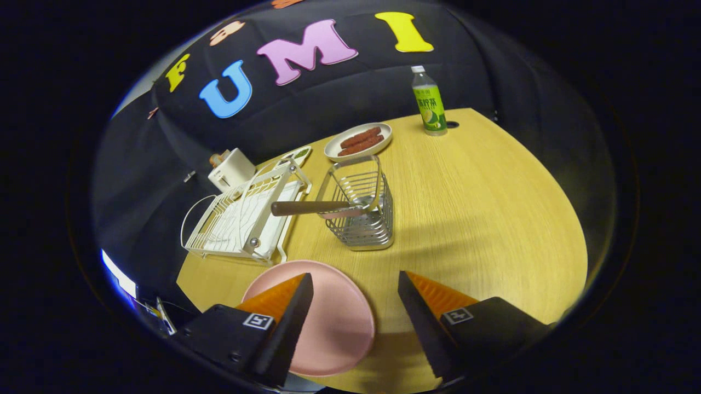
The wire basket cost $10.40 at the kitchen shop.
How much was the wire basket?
$10.40

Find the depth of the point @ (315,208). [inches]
7.0 inches

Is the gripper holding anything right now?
No, its jaws are open and empty.

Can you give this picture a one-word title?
Tabletop

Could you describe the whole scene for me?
A pair of open gripper jaws reaches over a light wooden table holding a pink plate, a metal wire basket with a handled utensil, a white rack, a dish of sausage-like food and a bottle with a green label. Behind the table is a dark fabric backdrop decorated with large colourful letters.

